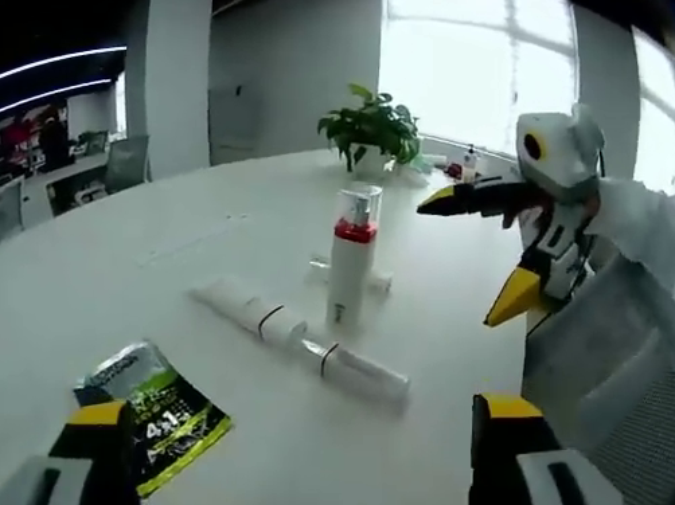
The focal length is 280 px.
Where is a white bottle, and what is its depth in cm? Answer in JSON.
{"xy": [354, 245], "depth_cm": 26.2}
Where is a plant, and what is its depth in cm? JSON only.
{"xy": [381, 124], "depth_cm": 87.5}
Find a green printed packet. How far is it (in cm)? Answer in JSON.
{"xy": [178, 422], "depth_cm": 20.9}
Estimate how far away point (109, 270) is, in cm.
41.0
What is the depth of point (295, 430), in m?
0.22
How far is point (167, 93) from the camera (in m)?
2.13
